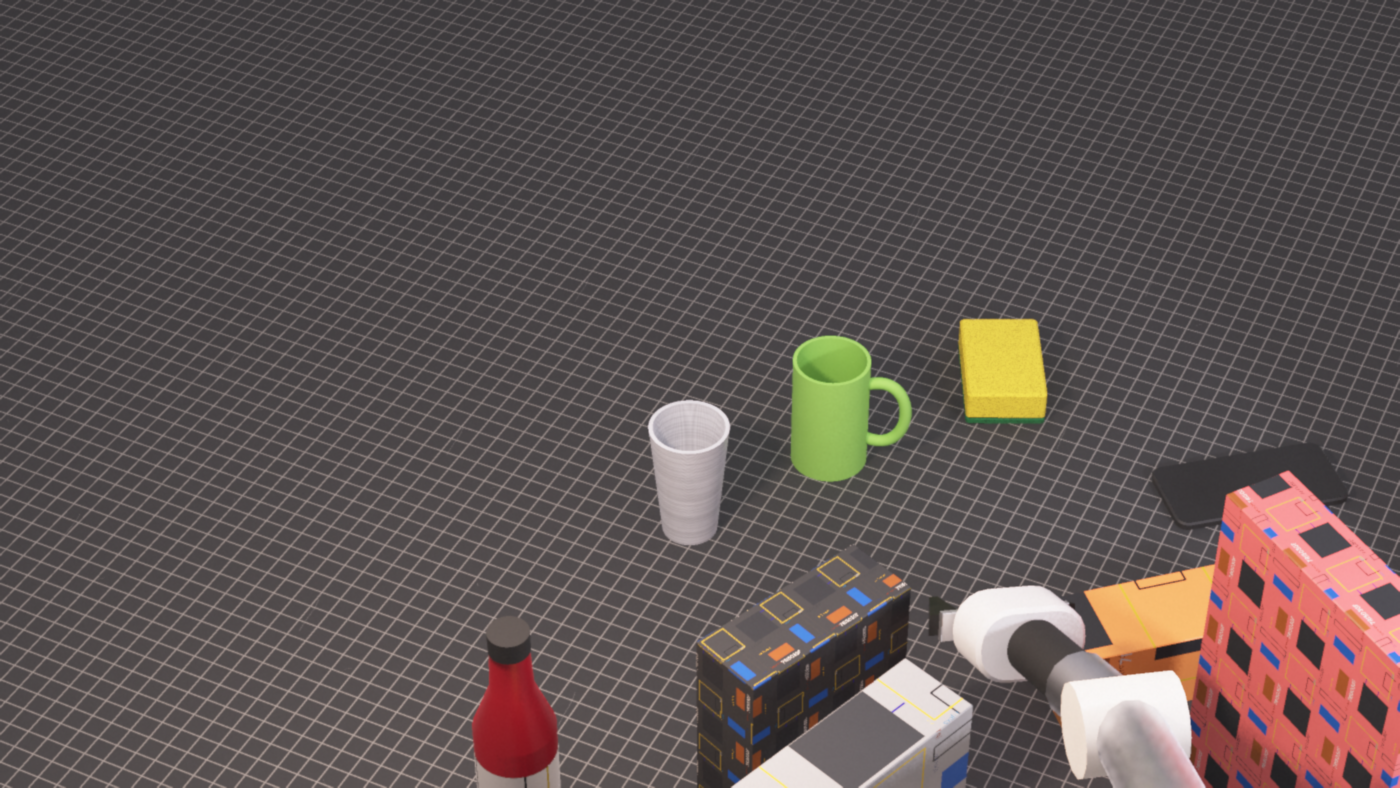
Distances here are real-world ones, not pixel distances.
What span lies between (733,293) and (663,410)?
12.62 inches

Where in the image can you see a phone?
[1220,476]

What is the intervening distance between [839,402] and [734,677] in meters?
0.445

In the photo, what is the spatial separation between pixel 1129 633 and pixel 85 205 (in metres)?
1.135

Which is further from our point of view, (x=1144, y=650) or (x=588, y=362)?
(x=588, y=362)

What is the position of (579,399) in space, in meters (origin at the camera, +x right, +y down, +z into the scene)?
(-0.107, 0.005, 2.382)

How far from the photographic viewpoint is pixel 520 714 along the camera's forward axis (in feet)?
6.123

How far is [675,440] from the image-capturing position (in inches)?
87.66

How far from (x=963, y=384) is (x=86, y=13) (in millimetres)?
1091

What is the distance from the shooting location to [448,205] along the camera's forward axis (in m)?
2.604

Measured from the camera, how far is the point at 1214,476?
229.0cm

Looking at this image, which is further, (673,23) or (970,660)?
(673,23)

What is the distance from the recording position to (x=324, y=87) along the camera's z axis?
2.761 meters

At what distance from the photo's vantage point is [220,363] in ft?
7.947

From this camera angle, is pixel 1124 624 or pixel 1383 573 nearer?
pixel 1383 573

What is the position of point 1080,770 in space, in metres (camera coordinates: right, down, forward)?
(0.245, 0.242, 1.730)

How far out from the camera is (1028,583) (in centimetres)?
220.3

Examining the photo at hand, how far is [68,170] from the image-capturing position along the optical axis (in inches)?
104.36

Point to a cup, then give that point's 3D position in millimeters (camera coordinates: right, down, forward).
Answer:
[689, 468], at (-8, 60, 2173)
